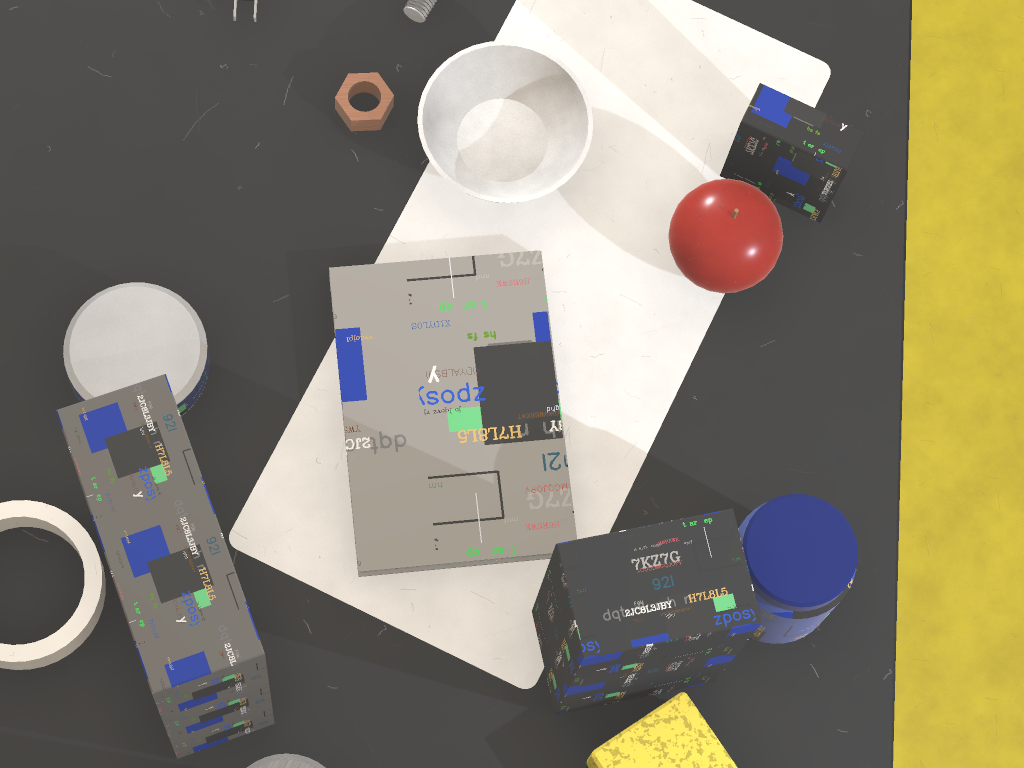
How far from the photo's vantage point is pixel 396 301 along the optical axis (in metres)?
1.484

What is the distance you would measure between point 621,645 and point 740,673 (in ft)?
0.630

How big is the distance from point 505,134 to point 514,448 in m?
0.209

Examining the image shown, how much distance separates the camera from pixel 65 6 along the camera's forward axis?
1.544 metres

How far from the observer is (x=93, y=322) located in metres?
1.445

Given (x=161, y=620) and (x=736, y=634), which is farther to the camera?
(x=736, y=634)

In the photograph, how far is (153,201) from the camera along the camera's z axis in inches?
59.37

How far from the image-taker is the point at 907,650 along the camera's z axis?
7.713ft

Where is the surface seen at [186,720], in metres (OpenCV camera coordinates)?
(-0.175, 0.181, 1.306)

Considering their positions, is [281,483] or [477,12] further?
[477,12]

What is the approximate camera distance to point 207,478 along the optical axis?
4.780ft

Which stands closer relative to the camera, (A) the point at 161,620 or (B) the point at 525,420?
(A) the point at 161,620

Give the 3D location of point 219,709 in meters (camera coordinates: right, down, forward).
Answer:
(-0.158, 0.176, 1.311)

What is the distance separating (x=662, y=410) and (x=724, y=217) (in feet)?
0.410

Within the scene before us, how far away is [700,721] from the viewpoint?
1.395 meters

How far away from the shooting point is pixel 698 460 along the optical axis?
1482mm

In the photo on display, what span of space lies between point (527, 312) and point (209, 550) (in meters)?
0.329

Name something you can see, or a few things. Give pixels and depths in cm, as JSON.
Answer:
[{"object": "bowl", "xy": [505, 121], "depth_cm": 153.6}, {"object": "box", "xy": [170, 564], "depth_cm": 122.9}]
